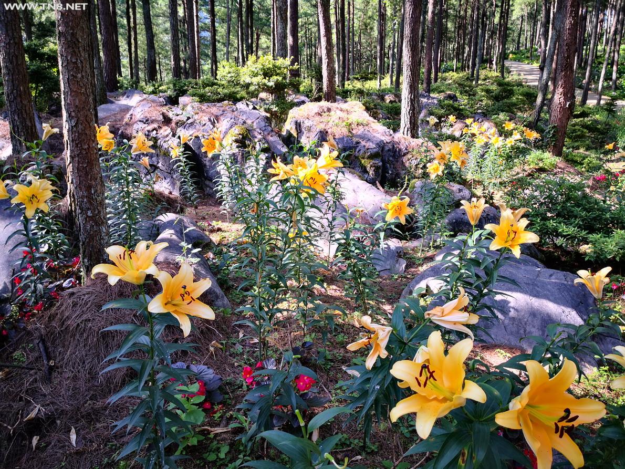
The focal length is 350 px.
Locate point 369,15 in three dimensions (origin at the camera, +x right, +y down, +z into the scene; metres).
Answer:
(4.61, -17.70, 28.64)

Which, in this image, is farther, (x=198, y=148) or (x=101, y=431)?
(x=198, y=148)

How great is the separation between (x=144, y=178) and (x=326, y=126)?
3.64m

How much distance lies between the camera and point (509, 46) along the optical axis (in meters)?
54.6

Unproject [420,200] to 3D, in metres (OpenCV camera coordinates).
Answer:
(1.67, -0.52, 5.50)

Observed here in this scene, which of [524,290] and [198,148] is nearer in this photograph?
[524,290]

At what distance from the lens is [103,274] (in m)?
2.97

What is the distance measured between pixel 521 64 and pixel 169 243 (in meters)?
43.8

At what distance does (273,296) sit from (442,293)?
103 cm

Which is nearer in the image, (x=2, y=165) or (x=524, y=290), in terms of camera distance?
(x=524, y=290)

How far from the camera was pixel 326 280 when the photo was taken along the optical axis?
404 cm

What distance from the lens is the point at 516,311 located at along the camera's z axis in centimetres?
326

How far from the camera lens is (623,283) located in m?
3.99

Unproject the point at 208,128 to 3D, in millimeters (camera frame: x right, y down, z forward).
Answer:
(-2059, -2085, 7000)

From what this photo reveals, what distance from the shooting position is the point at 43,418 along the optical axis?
2100 mm

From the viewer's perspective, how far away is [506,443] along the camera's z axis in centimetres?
88

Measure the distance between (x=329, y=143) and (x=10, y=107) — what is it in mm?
4497

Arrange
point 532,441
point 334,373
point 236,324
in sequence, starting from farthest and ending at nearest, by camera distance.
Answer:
point 236,324
point 334,373
point 532,441

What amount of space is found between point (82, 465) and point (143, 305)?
4.38 ft

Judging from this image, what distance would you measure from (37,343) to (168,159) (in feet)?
16.3

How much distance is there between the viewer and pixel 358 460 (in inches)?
72.2

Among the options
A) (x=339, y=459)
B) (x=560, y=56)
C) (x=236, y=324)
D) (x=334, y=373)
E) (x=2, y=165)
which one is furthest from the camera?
(x=560, y=56)

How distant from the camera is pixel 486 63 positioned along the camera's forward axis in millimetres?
32562
